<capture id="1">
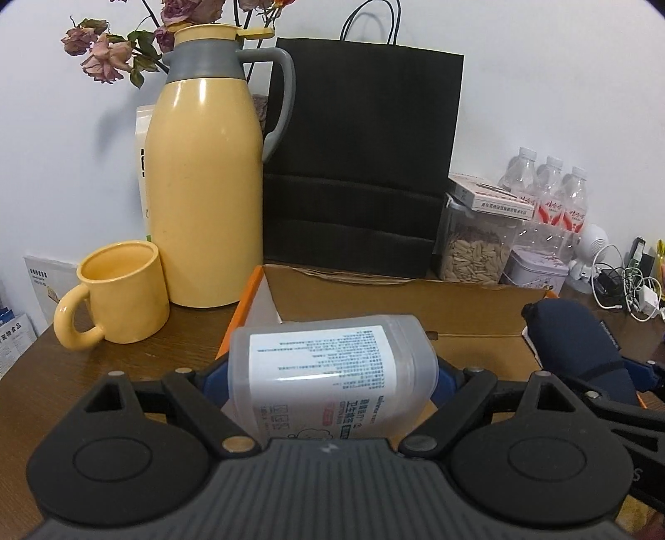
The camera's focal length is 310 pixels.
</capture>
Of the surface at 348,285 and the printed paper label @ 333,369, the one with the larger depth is the surface at 348,285.
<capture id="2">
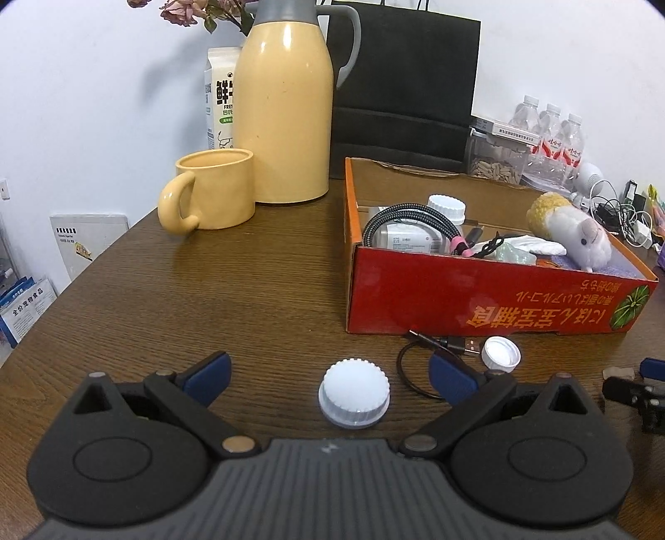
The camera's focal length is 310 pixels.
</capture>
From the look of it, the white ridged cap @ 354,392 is 154mm from the camera.
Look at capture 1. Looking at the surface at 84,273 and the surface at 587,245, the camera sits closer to the surface at 84,273.
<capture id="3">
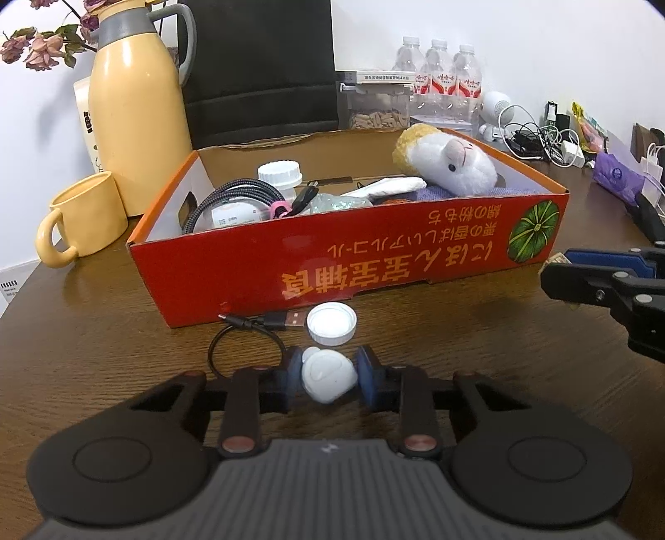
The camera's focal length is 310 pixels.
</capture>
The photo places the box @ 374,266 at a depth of 192mm.
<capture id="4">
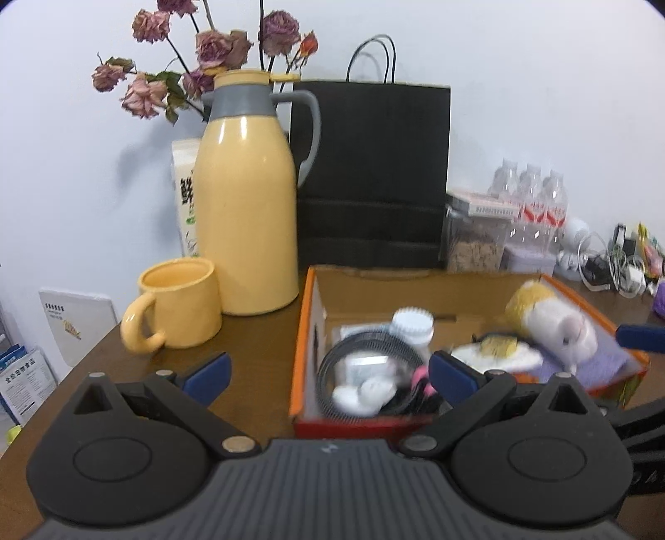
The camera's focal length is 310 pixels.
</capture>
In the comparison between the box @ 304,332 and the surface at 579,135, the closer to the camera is the box @ 304,332.
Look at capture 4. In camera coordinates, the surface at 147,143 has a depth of 549mm.
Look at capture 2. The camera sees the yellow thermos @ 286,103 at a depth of 326mm.
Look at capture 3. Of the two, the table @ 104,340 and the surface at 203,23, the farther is the surface at 203,23.
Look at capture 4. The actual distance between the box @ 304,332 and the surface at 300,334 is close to 3mm.
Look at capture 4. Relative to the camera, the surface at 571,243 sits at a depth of 514mm.
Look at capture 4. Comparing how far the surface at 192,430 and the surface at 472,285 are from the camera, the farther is the surface at 472,285.
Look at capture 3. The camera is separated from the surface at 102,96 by 253mm.
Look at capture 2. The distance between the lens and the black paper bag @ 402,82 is 417mm.
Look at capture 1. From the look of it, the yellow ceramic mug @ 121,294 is 238mm from the camera.
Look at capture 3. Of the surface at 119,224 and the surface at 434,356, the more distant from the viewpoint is the surface at 119,224.
